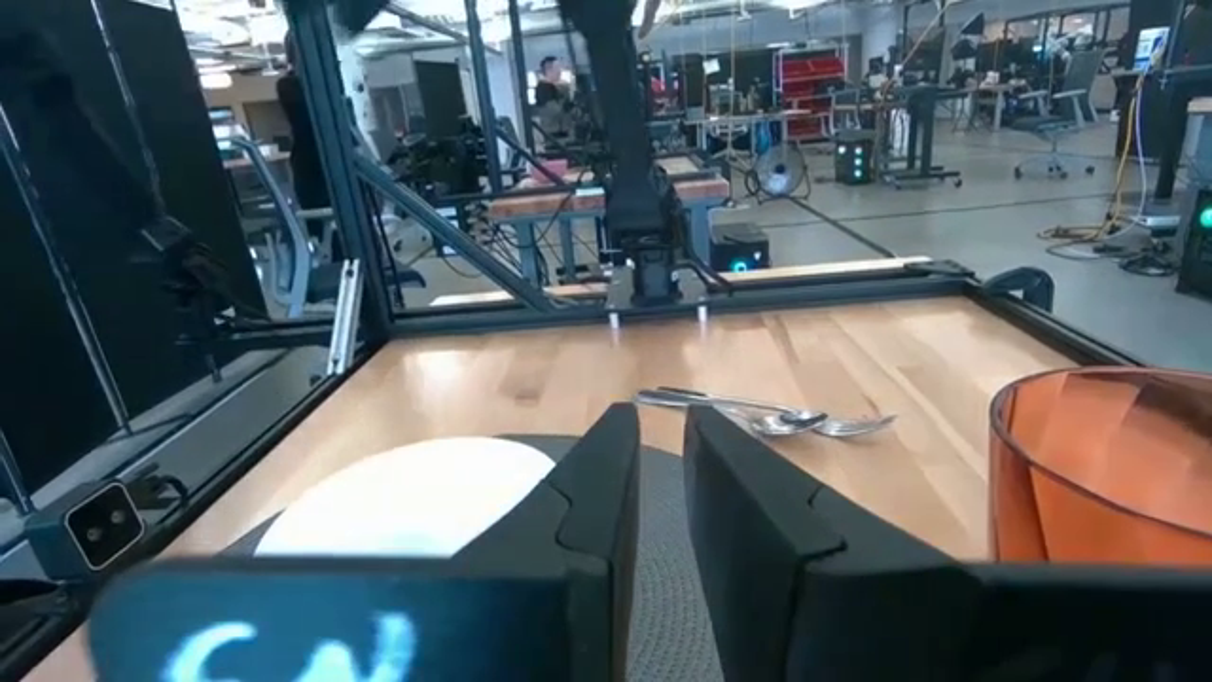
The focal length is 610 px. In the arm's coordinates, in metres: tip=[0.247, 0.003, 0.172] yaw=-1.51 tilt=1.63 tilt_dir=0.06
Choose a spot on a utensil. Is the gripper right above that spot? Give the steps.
Utensil: at (769, 412)
Spot straight below the gripper: below the image
Gap right in the image ≈ 0.114 m
Gap up in the image ≈ 0.382 m
Image right, in the arm's axes = (cos(yaw), sin(yaw)) = (cos(-1.51), sin(-1.51)) = (0.061, -0.998)
Image up, in the arm's axes = (-sin(yaw), cos(yaw)) = (0.998, 0.061)
Move = gap right · image right + gap up · image up = 0.114 · (0.061, -0.998) + 0.382 · (0.998, 0.061) = (0.388, -0.090) m
New position = tip + move = (0.247, 0.003) + (0.388, -0.090) = (0.635, -0.087) m
Distance to move = √(0.388² + (-0.090)²) = 0.398 m
Lined up (within 0.02 m)? 0.398 ≥ 0.02, so no
